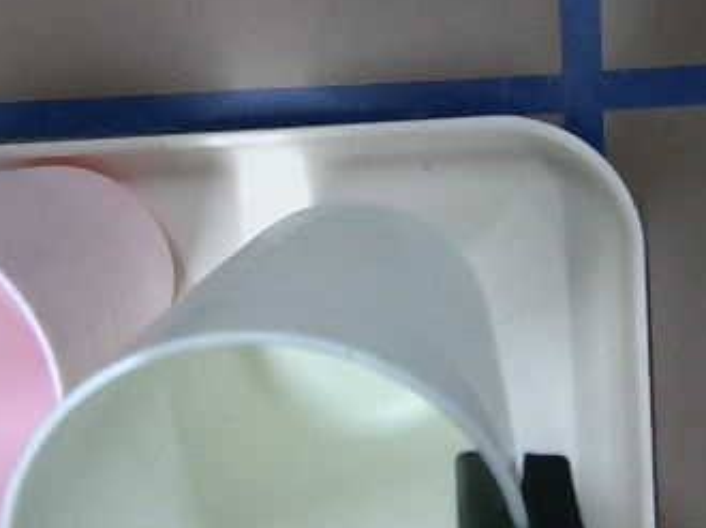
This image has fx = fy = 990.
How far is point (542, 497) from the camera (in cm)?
14.1
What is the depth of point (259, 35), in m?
0.25
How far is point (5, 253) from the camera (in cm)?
18.7
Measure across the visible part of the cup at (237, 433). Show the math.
True size: about 7.7 cm
Endpoints: (14, 481), (499, 378)
Size in pixels = sqrt((499 - 14)^2 + (481 - 378)^2) = 496 px
